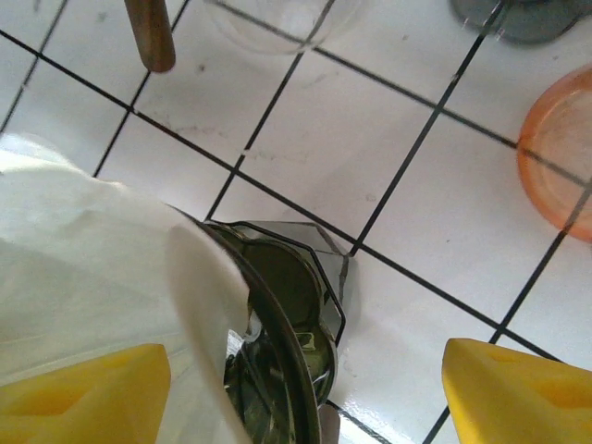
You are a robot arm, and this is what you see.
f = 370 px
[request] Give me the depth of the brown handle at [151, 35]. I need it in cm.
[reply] It's about 20.6 centimeters away.
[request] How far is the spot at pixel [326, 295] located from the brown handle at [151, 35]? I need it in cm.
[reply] ~17.7 centimeters
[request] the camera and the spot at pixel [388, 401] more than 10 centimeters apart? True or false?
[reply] true
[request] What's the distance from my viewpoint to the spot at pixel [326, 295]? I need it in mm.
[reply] About 143 millimeters.
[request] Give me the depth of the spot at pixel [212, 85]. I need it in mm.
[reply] Roughly 264 millimeters from the viewpoint.
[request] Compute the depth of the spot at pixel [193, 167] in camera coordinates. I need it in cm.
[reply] About 26.5 centimeters.
